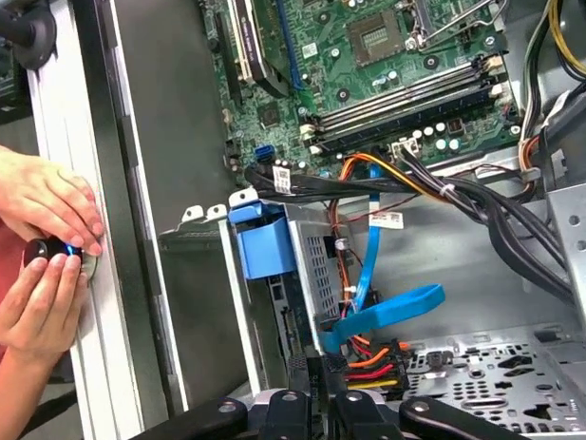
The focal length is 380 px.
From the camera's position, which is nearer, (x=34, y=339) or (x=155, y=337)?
(x=155, y=337)

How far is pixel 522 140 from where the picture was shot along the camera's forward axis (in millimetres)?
271

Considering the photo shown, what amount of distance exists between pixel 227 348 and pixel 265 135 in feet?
0.638

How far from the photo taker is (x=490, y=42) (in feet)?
0.950

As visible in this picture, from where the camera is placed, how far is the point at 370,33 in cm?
32.5

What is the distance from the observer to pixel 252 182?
0.300 metres

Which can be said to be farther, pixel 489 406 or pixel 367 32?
pixel 367 32

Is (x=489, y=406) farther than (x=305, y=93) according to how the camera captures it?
No

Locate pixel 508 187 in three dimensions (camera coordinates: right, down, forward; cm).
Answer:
(16.9, -2.5, 29.4)

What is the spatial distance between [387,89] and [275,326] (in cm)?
22.2

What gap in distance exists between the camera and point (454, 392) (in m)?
0.225

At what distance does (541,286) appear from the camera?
0.598 feet

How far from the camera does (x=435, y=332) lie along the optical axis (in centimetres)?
31.8

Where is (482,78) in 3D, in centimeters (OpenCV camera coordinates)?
(14.4, -10.8, 28.6)

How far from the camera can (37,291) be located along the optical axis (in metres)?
0.404

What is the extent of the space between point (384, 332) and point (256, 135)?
216 mm

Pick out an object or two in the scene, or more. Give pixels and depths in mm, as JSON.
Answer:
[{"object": "disk", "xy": [264, 247], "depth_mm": 201}, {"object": "person", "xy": [42, 209], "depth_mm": 425}]

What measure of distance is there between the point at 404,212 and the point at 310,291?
0.522 feet
